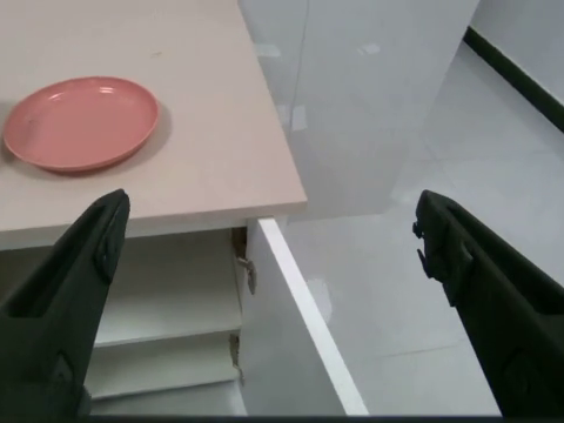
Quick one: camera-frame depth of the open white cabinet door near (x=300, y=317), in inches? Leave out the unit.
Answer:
12.2
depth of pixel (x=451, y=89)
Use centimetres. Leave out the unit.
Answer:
180.4
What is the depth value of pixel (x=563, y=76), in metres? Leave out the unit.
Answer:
1.675
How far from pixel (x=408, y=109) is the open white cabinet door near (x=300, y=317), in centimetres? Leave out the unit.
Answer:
93.7
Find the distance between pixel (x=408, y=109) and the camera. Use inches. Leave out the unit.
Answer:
43.4
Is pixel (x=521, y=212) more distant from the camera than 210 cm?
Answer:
No.
